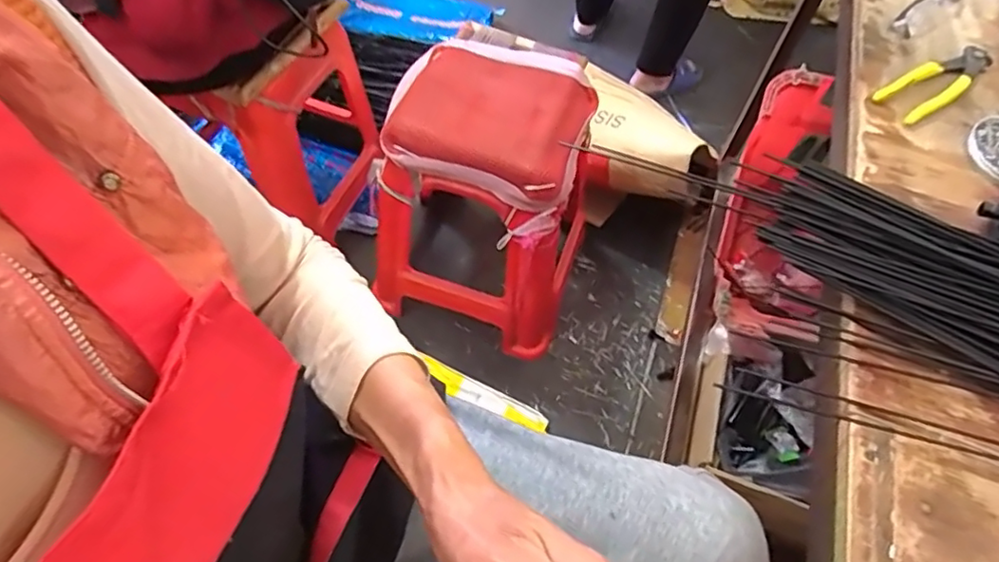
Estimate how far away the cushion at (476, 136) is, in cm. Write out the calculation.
Opposite edges: (393, 95), (578, 156)
Actual span parallel to the image plane: about 32.2 cm
Span in the image = sqrt((578 - 393)^2 + (156 - 95)^2) = 195 px
Focal length: about 600 px
Distance = focal length * actual span / span in the image = 600 * 32.2 / 195 = 99.1 cm
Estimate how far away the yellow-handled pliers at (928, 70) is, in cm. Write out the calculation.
Opposite edges: (874, 103), (975, 46)
Actual span parallel to the image plane: about 11.7 cm
Span in the image = sqrt((975 - 874)^2 + (103 - 46)^2) = 116 px
Distance = focal length * actual span / span in the image = 600 * 11.7 / 116 = 60.5 cm
